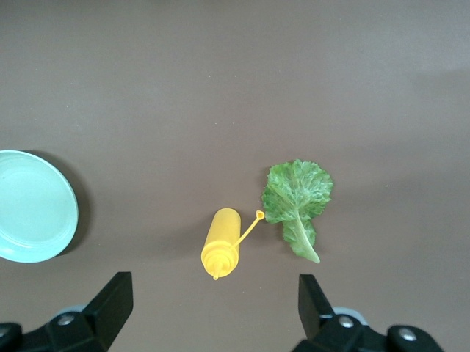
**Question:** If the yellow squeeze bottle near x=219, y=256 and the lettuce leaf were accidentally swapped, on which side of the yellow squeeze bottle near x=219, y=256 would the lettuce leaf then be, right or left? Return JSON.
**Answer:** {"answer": "left"}

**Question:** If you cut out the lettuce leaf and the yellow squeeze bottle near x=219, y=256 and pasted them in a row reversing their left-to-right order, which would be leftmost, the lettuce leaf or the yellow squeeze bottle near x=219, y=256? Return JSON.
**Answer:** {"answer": "the lettuce leaf"}

